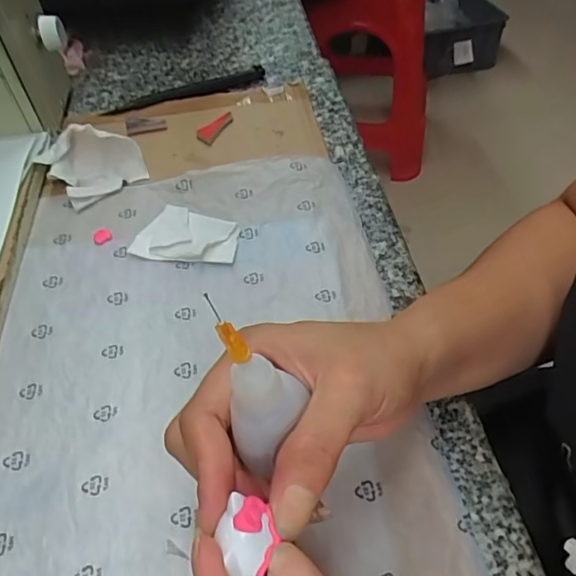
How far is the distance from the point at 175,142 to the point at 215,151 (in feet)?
0.13

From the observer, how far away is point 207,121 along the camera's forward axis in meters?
0.44

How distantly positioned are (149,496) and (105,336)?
10.1 centimetres

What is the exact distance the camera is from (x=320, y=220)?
35.7 cm

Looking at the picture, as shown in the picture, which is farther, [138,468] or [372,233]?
[372,233]

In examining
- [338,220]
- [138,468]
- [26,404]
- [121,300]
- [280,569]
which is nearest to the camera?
[280,569]

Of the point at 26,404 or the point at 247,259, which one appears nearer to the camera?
the point at 26,404

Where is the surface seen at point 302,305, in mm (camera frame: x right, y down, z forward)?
(9, 10, 315)

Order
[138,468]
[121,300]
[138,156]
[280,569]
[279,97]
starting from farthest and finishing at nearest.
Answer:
1. [279,97]
2. [138,156]
3. [121,300]
4. [138,468]
5. [280,569]

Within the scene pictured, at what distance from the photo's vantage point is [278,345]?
0.20m

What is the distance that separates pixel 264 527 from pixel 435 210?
5.656 feet

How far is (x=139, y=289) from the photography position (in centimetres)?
33.1

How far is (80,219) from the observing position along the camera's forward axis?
37.3cm

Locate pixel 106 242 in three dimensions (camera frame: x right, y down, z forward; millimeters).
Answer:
(-122, -31, 358)

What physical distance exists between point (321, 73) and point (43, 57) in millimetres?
247

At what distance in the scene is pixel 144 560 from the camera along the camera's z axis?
8.96 inches

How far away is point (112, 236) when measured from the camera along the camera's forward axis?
0.36 meters

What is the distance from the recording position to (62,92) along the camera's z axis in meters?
0.47

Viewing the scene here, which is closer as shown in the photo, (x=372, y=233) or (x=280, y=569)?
(x=280, y=569)

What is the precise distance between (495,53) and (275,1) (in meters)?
1.80

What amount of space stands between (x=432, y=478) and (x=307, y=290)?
0.411ft

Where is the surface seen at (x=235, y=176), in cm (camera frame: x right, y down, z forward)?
(-3.8, -8.0, 38.2)

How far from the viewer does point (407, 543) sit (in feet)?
0.74
